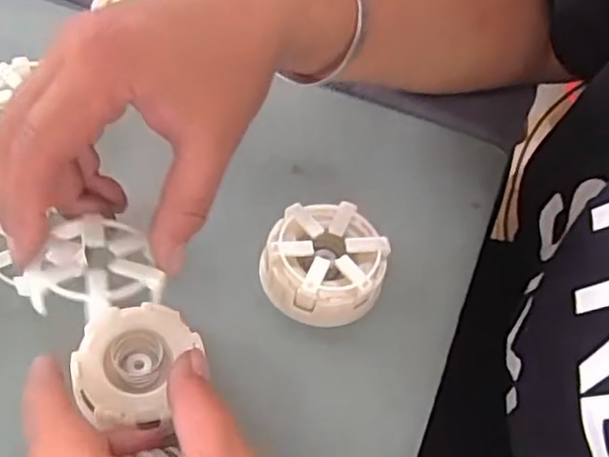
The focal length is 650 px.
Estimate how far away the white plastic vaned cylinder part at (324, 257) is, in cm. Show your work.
Edge pixels: (258, 265), (388, 265)
True span: about 6.7 cm
Span in the image = 388 - 258 = 130 px
Depth = focal length * true span / span in the image = 650 * 6.7 / 130 = 33.5 cm
